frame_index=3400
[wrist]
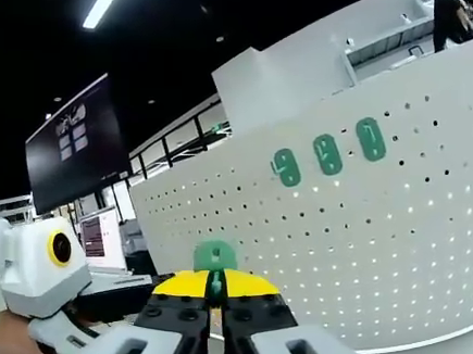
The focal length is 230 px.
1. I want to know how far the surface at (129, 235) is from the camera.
117.8 inches
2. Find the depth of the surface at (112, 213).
28.1 inches
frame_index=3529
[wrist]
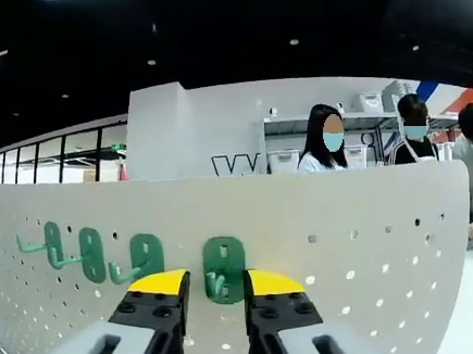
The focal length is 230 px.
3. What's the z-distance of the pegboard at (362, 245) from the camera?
4.8 inches
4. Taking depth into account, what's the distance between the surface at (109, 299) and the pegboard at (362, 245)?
7.2 inches
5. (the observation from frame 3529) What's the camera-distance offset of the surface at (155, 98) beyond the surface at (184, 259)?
101.7 inches
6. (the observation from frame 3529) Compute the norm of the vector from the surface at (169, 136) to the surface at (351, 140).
89.0 inches
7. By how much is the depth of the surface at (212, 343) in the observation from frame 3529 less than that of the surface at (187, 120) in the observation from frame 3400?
158.6 inches
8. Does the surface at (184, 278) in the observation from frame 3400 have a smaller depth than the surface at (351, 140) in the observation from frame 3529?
yes
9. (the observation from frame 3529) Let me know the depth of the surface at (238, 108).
107.9 inches
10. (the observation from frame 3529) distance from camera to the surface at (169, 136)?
103.0 inches
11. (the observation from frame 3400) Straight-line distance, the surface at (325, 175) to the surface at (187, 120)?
164.4 inches
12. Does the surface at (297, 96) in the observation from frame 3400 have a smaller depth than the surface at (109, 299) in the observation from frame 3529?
no
